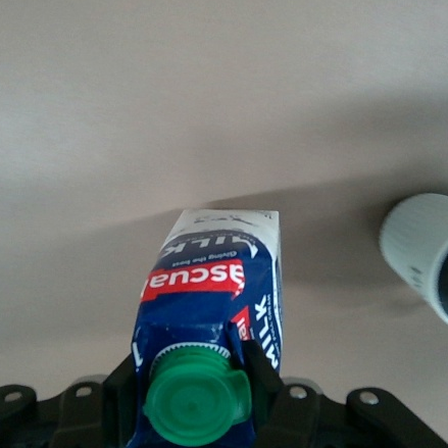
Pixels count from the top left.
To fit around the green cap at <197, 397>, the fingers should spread 1.2 inches.
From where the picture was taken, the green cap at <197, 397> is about 5.1 inches away.
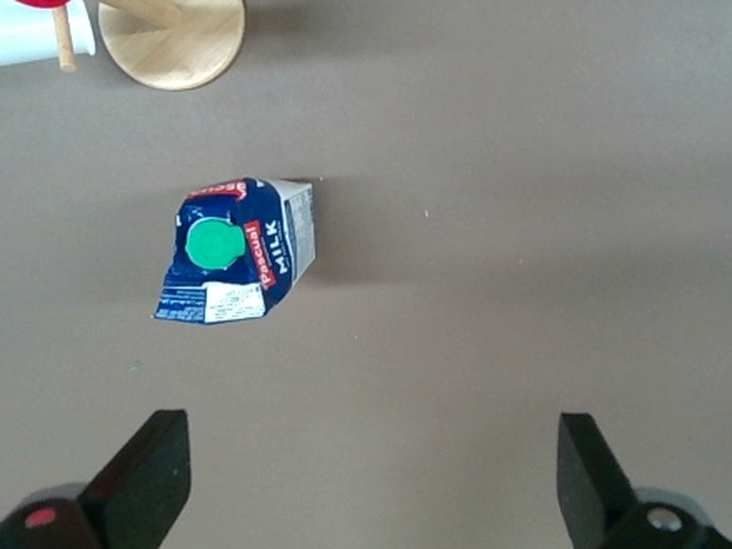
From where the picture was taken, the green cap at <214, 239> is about 15.8 inches away.
